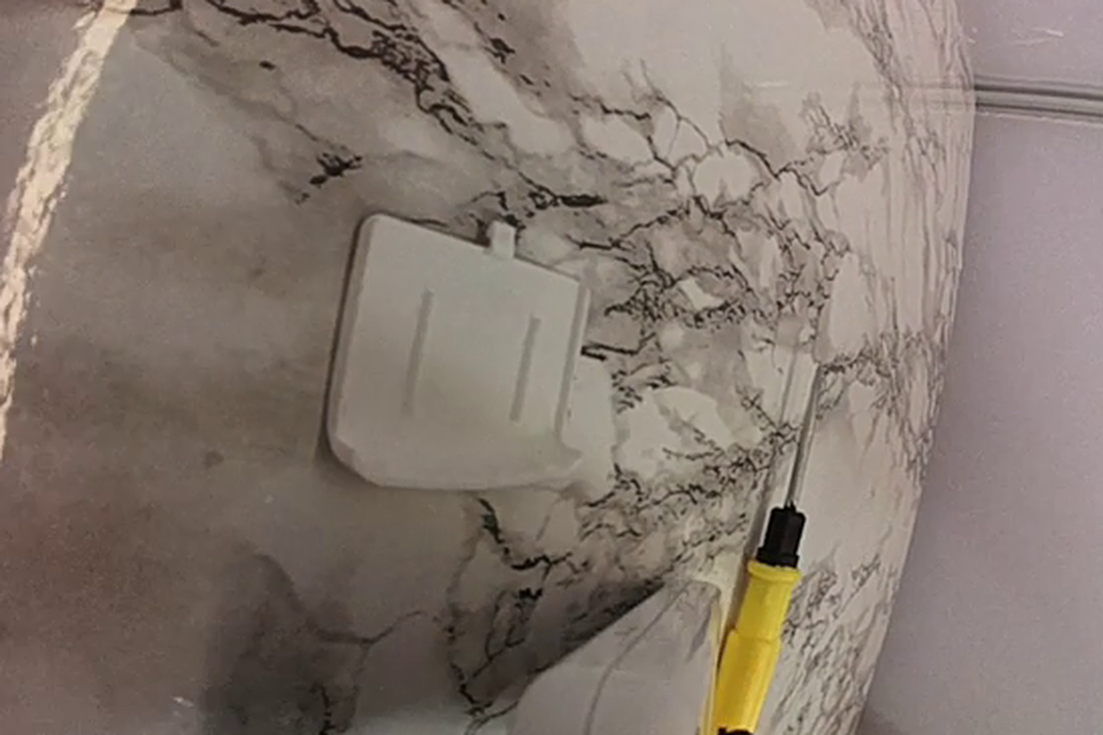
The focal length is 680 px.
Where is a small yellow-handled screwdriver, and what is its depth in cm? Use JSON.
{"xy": [750, 651], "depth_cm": 21.3}
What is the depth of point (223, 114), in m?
0.06
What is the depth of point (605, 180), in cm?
12.5
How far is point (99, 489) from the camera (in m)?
0.06
